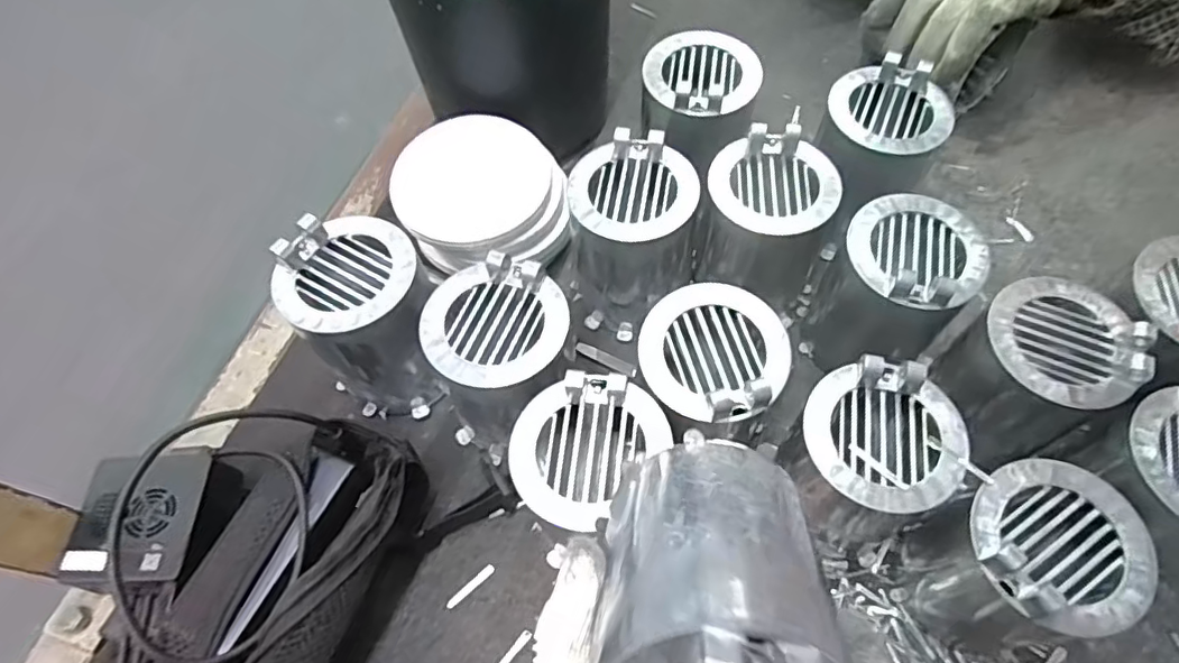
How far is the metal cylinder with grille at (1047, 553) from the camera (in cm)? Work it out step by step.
Edges: (913, 587), (1158, 586)
Real span ≈ 14.0 cm
Span in the image = √((1158 − 913)² + (587 − 586)²) = 245 px
Focal length ≈ 640 px
Depth = focal length × real span / span in the image = 640 × 14.0 / 245 = 36.6 cm
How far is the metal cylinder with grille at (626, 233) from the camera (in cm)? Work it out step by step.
Edges: (646, 132), (625, 341)
Real span ≈ 15.3 cm
Span in the image = √((646 − 625)² + (341 − 132)²) = 210 px
Depth = focal length × real span / span in the image = 640 × 15.3 / 210 = 46.6 cm
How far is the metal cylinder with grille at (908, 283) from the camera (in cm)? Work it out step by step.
Edges: (913, 193), (825, 373)
Real span ≈ 13.9 cm
Span in the image = √((913 − 825)² + (373 − 193)²) = 200 px
Depth = focal length × real span / span in the image = 640 × 13.9 / 200 = 44.5 cm
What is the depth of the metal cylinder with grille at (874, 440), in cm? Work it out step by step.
Edges: (798, 489), (957, 409)
Real span ≈ 10.7 cm
Span in the image = √((957 − 798)² + (489 − 409)²) = 178 px
Depth = focal length × real span / span in the image = 640 × 10.7 / 178 = 38.5 cm
